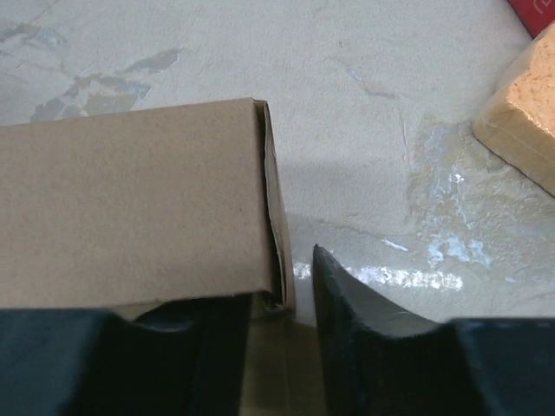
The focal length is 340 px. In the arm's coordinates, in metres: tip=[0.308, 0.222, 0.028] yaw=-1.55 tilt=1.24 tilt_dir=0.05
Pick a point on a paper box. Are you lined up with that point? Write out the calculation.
Paper box: pixel (130, 199)
Going straight down, the gripper lands at: (281, 254)
Offset right in the picture ≈ -0.026 m
Offset up in the picture ≈ -0.007 m (measured in the arm's xy plane; from this camera angle, the point appears above the landing spot)
Picture right, in the arm's axes = (cos(yaw), sin(yaw)) = (cos(-1.55), sin(-1.55)) = (0.021, -1.000)
Picture up, in the arm's axes = (-sin(yaw), cos(yaw)) = (1.000, 0.021)
Move = offset right × picture right + offset up × picture up = -0.026 × (0.021, -1.000) + (-0.007) × (1.000, 0.021) = (-0.008, 0.026) m
Target = tip + move = (0.308, 0.222) + (-0.008, 0.026) = (0.300, 0.248) m
Distance to move = √((-0.008)² + 0.026²) = 0.027 m
Lined up (within 0.02 m)? 0.027 ≥ 0.02, so no
